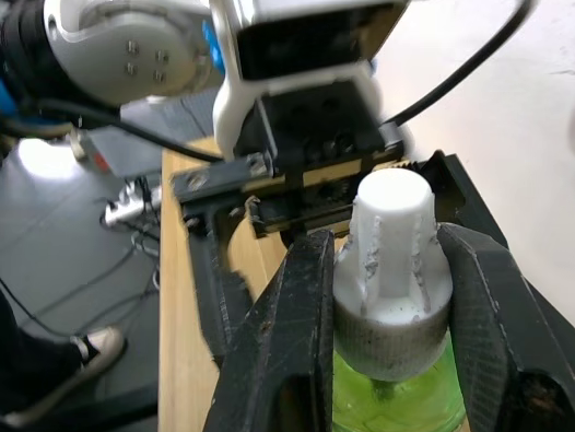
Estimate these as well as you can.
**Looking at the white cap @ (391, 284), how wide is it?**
2.3 cm

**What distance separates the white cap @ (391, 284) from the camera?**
8.0 cm

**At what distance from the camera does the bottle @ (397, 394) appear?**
10.1 cm

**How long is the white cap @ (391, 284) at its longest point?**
4.4 cm

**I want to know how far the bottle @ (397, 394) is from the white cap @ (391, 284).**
3.7 cm

